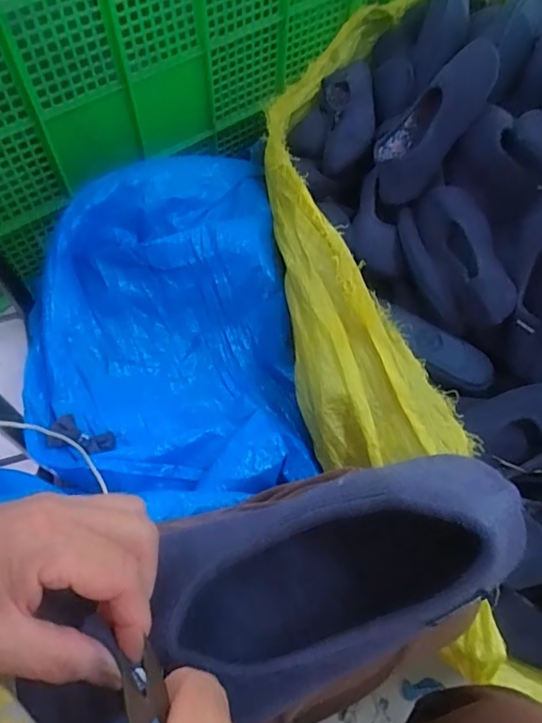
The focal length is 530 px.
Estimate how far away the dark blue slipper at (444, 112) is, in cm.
79.2
